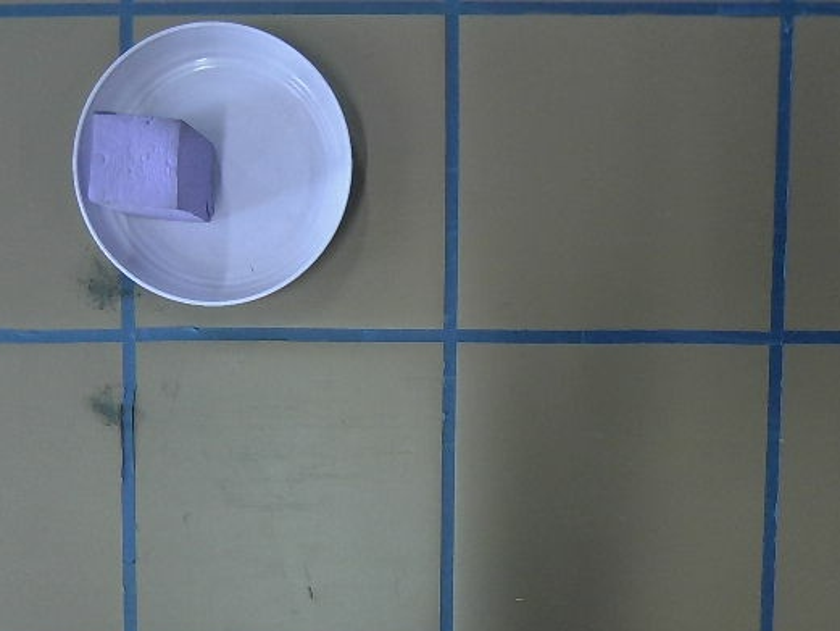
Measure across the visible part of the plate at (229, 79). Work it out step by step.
True size ≈ 19.7 cm
Edges: (73, 164), (350, 164)
Apparent size = 350 − 73 = 277 px
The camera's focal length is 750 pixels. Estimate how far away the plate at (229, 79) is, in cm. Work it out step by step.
Distance = focal length × true size ÷ apparent size = 750 × 19.7 ÷ 277 = 53.3 cm
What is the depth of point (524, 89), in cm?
54.3
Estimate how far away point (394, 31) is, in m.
0.544
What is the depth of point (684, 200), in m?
0.544
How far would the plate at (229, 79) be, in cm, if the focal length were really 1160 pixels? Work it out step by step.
Distance = focal length × true size ÷ apparent size = 1160 × 19.7 ÷ 277 = 82.5 cm
